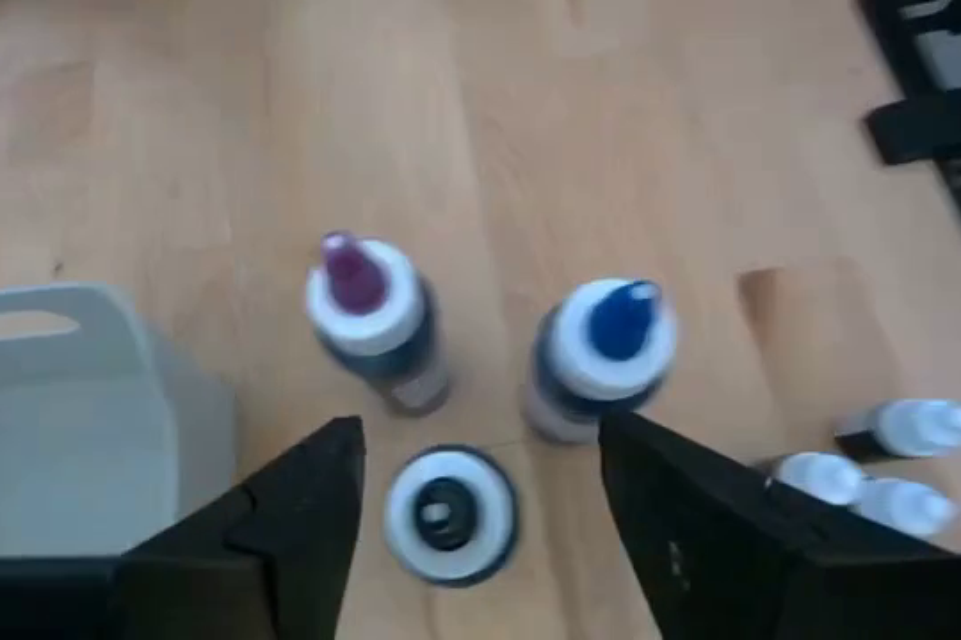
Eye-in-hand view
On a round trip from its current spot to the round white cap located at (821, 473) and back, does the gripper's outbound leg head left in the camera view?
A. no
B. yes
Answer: A
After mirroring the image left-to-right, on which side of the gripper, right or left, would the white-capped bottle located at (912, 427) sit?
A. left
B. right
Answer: A
